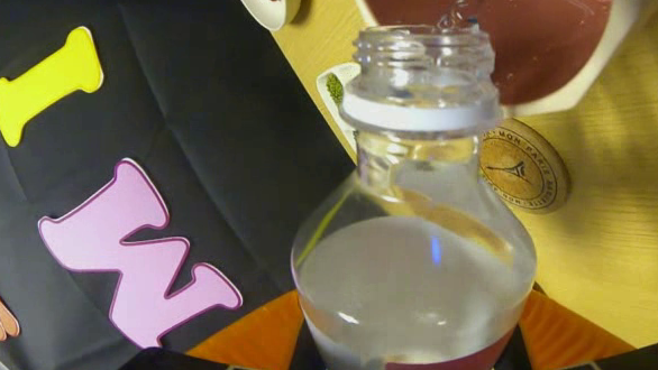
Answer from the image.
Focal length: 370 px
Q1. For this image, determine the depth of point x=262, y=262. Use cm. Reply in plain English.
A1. It's roughly 65.9 centimetres from the lens.

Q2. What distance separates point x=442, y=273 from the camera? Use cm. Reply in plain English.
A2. That's 8.2 centimetres.

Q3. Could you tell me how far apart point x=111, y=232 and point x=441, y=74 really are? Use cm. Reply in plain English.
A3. Around 71.6 centimetres, point to point.

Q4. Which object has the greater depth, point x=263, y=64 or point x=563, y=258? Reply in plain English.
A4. I'd go with point x=263, y=64.

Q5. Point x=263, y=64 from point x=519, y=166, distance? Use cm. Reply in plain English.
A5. Looks like 53.3 centimetres.

